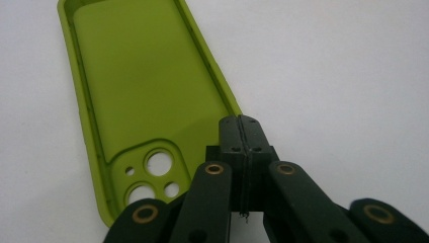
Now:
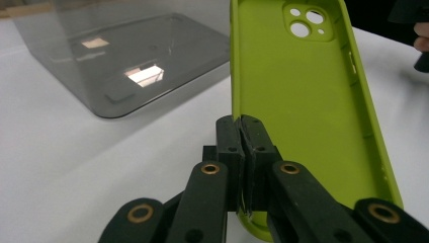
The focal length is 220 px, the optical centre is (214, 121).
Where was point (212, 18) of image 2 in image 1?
out of view
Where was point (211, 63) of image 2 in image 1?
out of view
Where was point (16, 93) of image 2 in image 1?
out of view
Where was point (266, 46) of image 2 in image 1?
out of view
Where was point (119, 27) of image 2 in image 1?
out of view
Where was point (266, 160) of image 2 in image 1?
on the gripper
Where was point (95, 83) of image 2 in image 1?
out of view
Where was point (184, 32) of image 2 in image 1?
out of view
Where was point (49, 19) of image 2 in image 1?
out of view
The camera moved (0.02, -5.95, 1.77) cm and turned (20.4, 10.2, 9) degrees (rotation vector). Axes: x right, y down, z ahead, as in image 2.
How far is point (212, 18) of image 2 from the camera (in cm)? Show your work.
In image 1: out of view, so can't triangulate
Estimated depth ~ 21.0 cm
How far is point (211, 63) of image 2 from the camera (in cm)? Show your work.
In image 1: out of view, so can't triangulate
Estimated depth ~ 25.4 cm
